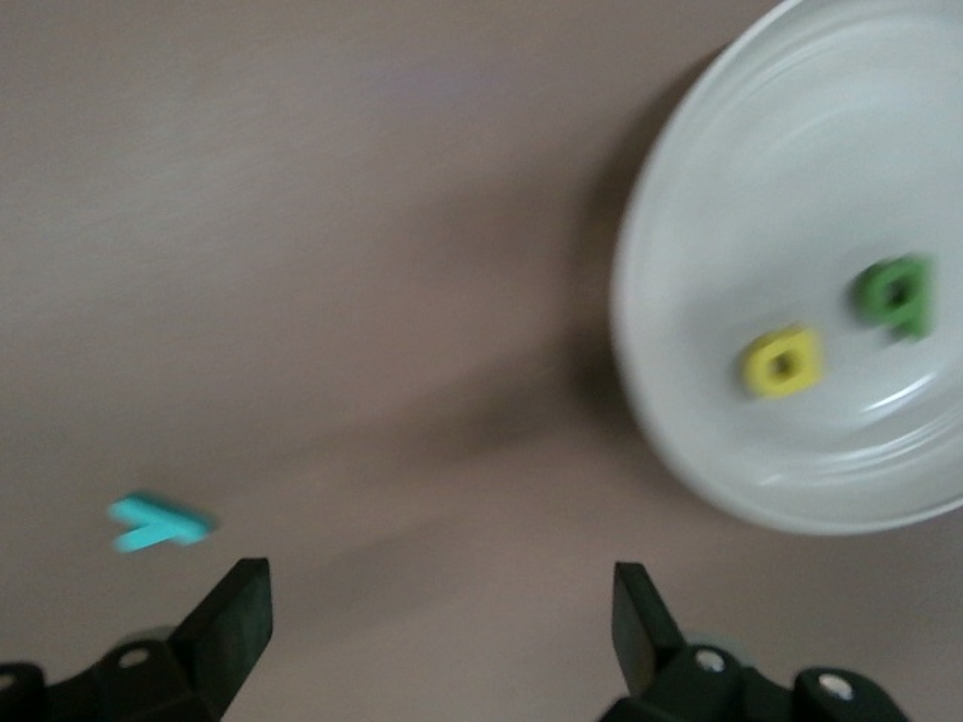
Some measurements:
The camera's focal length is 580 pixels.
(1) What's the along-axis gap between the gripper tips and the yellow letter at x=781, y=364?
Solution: 7 cm ahead.
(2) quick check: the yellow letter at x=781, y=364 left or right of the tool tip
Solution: Right.
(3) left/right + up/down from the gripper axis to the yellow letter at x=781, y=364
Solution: The gripper should go 13 cm right and 5 cm up.
